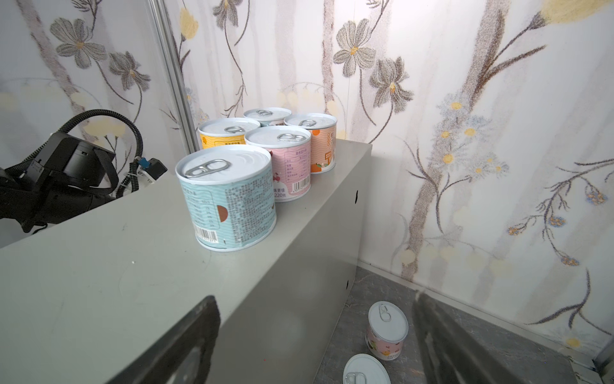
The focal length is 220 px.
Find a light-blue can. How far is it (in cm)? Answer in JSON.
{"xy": [224, 176], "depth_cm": 16.3}
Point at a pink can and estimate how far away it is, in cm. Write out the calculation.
Pixel: (389, 327)
Edges: (367, 328), (406, 334)
Apparent span = sqrt((406 - 367)^2 + (334 - 328)^2) = 39 px
Actual span ≈ 7.1 cm
Depth = focal length * actual span / apparent span = 220 * 7.1 / 39 = 40.1 cm
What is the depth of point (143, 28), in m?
0.636
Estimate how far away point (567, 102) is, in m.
0.342
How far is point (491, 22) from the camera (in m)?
0.350
